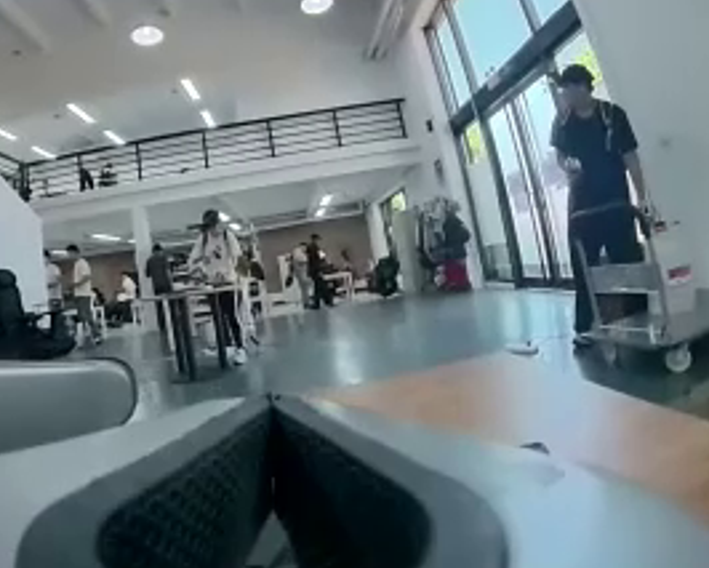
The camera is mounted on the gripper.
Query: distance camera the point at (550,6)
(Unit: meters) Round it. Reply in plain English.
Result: Maybe 3.4 meters.
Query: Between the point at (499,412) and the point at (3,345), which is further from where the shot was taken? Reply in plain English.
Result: It's the point at (3,345).
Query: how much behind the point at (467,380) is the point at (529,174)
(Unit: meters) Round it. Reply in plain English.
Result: My estimate is 3.6 meters.
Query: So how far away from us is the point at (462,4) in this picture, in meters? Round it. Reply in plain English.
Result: That's 4.9 meters.
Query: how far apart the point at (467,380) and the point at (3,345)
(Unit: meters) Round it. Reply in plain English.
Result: The distance is about 3.4 meters.
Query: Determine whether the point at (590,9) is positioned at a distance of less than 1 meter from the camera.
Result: No.
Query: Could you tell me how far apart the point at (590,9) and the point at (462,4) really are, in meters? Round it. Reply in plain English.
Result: Approximately 2.8 meters.
